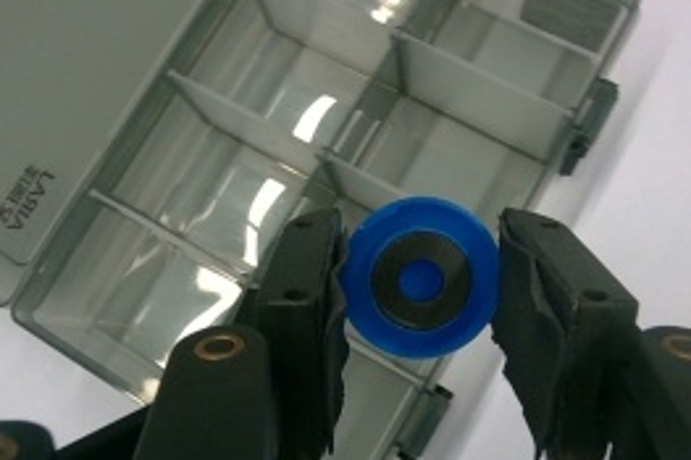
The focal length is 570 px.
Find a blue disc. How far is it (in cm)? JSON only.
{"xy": [419, 277], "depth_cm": 9.6}
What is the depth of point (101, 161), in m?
0.194
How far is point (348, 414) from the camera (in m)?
0.212
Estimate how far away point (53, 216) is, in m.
0.216
